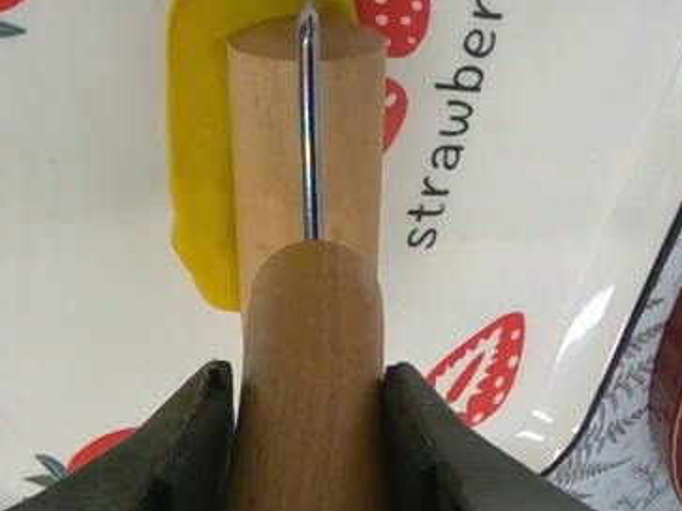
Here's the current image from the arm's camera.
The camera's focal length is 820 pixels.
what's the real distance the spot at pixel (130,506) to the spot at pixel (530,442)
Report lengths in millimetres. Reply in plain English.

It comes to 301mm.

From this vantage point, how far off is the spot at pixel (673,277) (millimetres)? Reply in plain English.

It's roughly 357mm from the lens.

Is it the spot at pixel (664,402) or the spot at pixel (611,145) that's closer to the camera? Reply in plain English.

the spot at pixel (611,145)

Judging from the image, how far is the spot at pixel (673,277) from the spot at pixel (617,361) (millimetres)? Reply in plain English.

That's roughly 49mm.

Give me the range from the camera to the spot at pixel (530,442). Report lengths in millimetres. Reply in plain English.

356mm, roughly.

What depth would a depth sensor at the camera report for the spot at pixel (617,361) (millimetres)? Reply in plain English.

Around 340mm.

